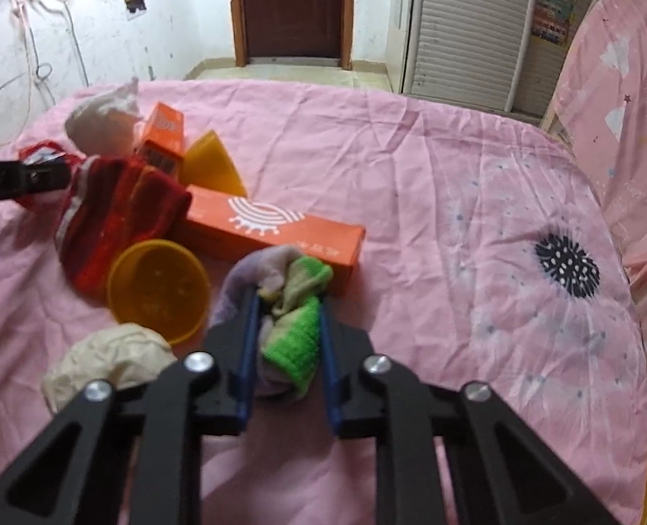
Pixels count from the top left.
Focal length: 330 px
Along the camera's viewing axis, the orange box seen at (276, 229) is 14.0 centimeters out.
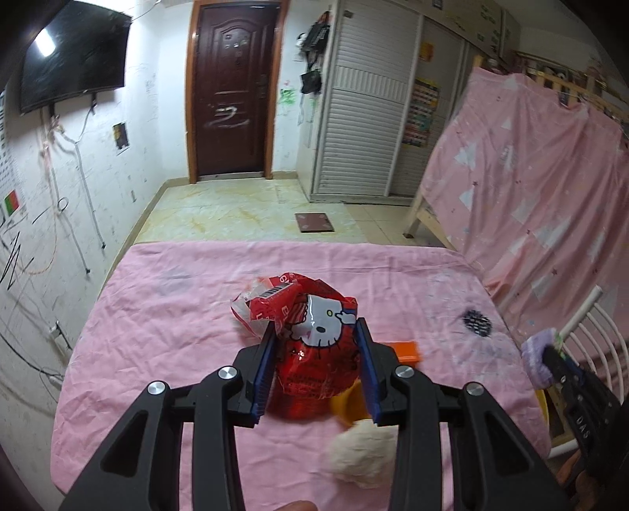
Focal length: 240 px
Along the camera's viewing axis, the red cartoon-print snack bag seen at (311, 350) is 9.8 centimeters out.
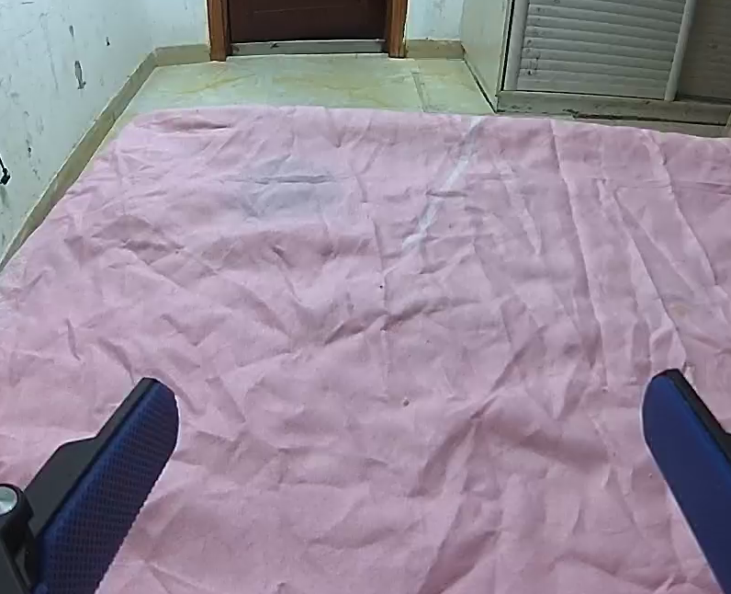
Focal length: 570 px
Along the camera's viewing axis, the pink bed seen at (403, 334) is 19.9 centimeters out.
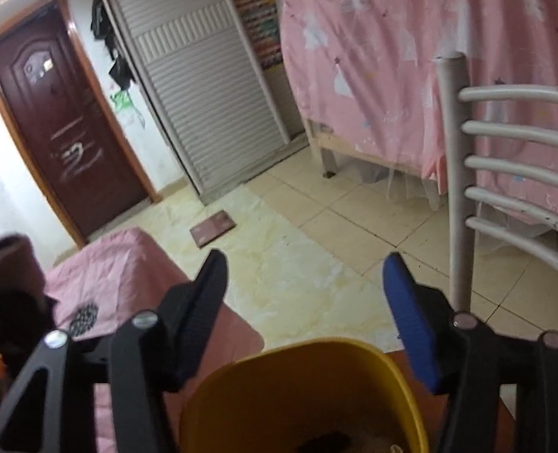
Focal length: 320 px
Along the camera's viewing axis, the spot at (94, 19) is 148.0 centimeters out.
